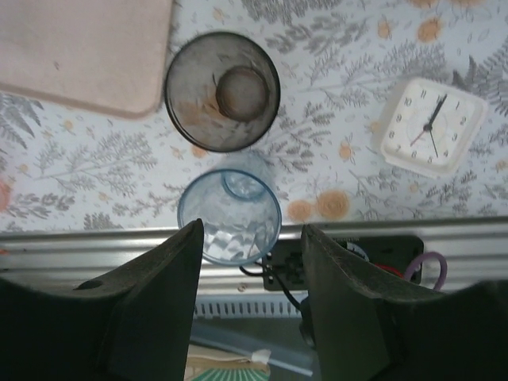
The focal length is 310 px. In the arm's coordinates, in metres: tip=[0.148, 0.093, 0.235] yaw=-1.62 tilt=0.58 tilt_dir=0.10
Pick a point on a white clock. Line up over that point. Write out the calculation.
White clock: pixel (431, 121)
Spot straight below the gripper: (265, 180)
Error right in the image ≈ 0.161 m
Error up in the image ≈ 0.039 m
Image right, in the arm's axes = (cos(yaw), sin(yaw)) = (cos(-1.62), sin(-1.62)) = (-0.049, -0.999)
Image up, in the arm's axes = (-sin(yaw), cos(yaw)) = (0.999, -0.049)
Move = error right × image right + error up × image up = 0.161 × (-0.049, -0.999) + 0.039 × (0.999, -0.049) = (0.031, -0.163) m
New position = tip + move = (0.148, 0.093) + (0.031, -0.163) = (0.179, -0.070) m
Distance to move = √(0.031² + (-0.163)²) = 0.166 m
Lined up before the move (within 0.02 m)? 0.166 ≥ 0.02, so no
